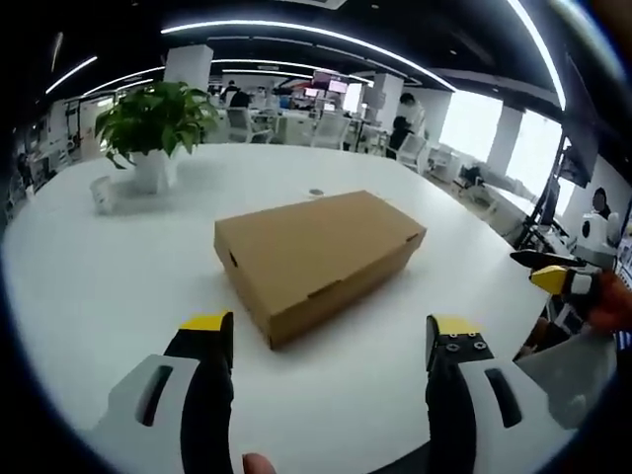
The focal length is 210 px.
Tell me the distance between pixel [439, 225] and the shoe box at [318, 259].
A: 49.6 centimeters
B: 16.1 centimeters
C: 23.4 centimeters
D: 34.1 centimeters
Answer:
A: 49.6 centimeters
Tell me the distance between pixel [487, 249] and pixel [281, 78].
A: 234.7 centimeters
B: 136.6 centimeters
C: 692.7 centimeters
D: 403.2 centimeters
Answer:
C: 692.7 centimeters
Tell me the distance between pixel [286, 295] and pixel [430, 88].
A: 173.0 centimeters
B: 705.4 centimeters
C: 349.3 centimeters
Answer:
B: 705.4 centimeters
